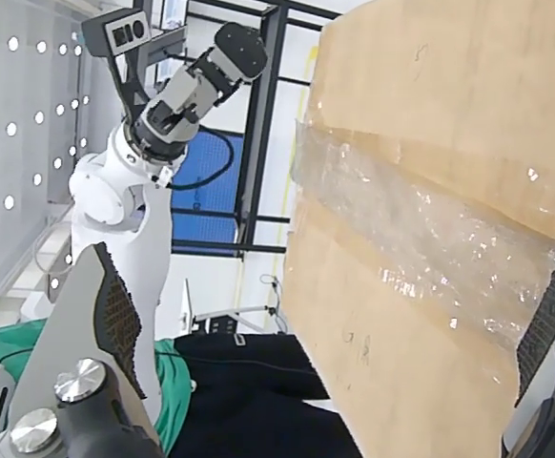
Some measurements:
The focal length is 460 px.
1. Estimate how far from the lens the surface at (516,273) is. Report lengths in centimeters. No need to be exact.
14 centimeters
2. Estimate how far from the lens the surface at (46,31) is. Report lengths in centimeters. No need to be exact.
557 centimeters
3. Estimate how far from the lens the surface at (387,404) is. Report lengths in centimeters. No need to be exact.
21 centimeters
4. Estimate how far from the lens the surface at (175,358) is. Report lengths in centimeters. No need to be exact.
107 centimeters
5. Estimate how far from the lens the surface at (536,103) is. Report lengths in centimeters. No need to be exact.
13 centimeters
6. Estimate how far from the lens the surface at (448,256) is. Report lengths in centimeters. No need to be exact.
17 centimeters
